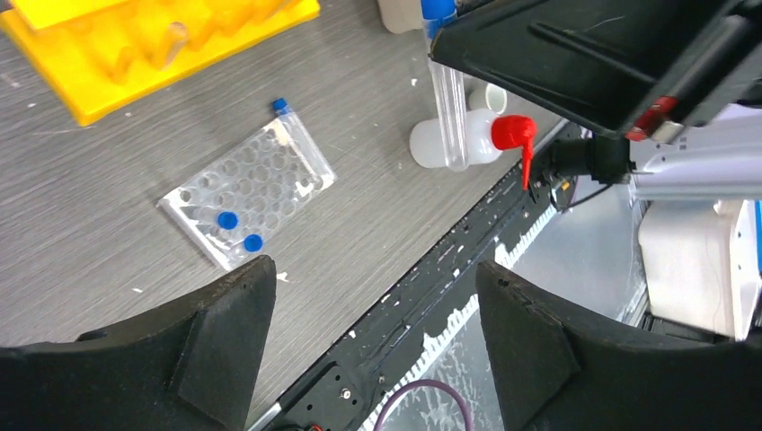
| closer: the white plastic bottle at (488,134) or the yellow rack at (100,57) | The yellow rack |
